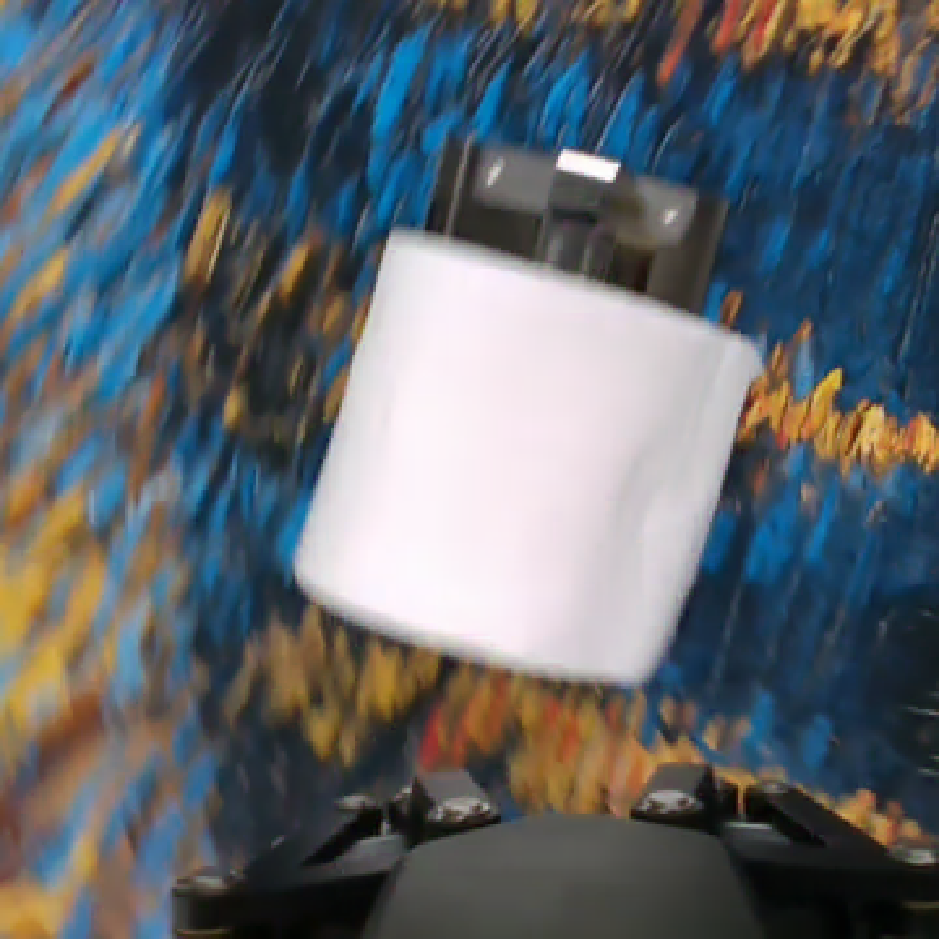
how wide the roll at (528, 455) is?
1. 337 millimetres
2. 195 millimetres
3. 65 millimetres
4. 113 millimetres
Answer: 4
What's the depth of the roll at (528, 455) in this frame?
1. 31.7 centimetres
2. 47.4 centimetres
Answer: 1
